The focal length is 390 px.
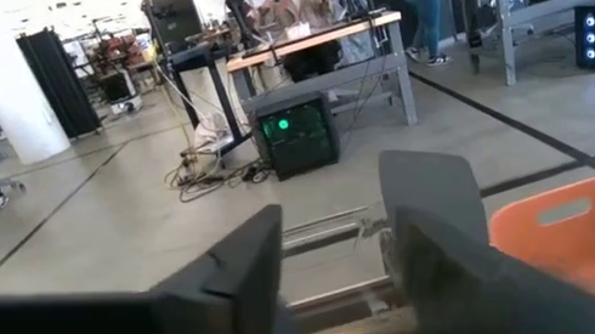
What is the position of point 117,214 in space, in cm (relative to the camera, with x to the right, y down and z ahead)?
(-139.3, 36.5, 307.6)

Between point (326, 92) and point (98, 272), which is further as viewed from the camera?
point (326, 92)

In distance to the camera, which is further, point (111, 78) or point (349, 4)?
point (111, 78)

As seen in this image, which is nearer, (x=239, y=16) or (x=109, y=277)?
(x=109, y=277)

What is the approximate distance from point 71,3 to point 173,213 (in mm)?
3447

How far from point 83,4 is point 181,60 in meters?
2.384

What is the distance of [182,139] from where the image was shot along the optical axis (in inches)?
178.52

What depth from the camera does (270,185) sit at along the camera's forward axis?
279.1cm

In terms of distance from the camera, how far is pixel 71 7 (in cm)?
467.5

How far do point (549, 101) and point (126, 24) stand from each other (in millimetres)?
4509

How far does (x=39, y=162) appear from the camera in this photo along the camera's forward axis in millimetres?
5210

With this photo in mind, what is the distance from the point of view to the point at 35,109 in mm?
4950

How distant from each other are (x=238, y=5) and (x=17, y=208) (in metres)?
2.993

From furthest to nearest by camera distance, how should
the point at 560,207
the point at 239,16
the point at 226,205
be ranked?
the point at 239,16 > the point at 226,205 > the point at 560,207

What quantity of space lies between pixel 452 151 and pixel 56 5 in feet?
15.813

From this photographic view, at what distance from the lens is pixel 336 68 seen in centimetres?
302.9

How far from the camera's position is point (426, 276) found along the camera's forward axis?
0.280ft

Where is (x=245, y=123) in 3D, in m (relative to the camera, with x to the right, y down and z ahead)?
(-0.463, -0.395, 3.547)

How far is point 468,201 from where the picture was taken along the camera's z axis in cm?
28.4

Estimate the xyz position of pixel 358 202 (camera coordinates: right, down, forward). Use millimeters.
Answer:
(348, 199, 2232)

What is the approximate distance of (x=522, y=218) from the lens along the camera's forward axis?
304 mm

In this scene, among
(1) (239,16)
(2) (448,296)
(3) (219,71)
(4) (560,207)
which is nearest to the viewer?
(2) (448,296)

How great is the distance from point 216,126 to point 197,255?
1.741 m
